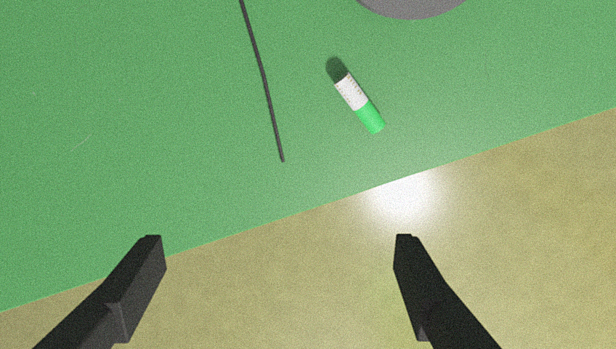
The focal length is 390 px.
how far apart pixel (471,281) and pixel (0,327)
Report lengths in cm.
157.2 cm
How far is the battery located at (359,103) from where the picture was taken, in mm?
293 mm
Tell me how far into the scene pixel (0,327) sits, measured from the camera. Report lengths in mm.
1300 mm
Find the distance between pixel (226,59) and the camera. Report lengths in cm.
29.1 cm
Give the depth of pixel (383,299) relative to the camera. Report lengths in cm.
129.9 cm
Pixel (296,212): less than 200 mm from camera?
no
